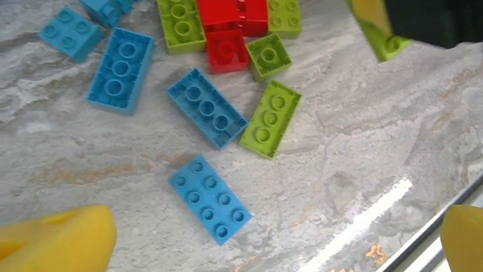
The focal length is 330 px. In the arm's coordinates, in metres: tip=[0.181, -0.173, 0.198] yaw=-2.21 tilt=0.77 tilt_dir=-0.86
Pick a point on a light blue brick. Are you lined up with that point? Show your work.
Light blue brick: pixel (210, 199)
Spot straight below the gripper: (232, 209)
Gap right in the picture: about -0.016 m
Gap up in the picture: about 0.008 m
Picture right, in the arm's axes = (cos(yaw), sin(yaw)) = (cos(-2.21), sin(-2.21)) = (-0.597, -0.803)
Picture up, in the arm's axes = (-sin(yaw), cos(yaw)) = (0.803, -0.597)
Move = gap right * picture right + gap up * picture up = -0.016 * (-0.597, -0.803) + 0.008 * (0.803, -0.597) = (0.016, 0.008) m
Target = tip + move = (0.181, -0.173) + (0.016, 0.008) = (0.197, -0.165) m
Length of the move = sqrt(0.016^2 + 0.008^2) = 0.018 m
Lined up (within 0.02 m)? 0.018 < 0.02, so yes
